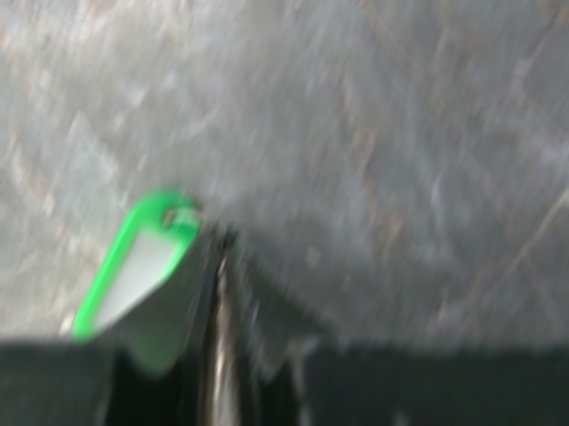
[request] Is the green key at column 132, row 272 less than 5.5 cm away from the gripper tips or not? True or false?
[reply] true
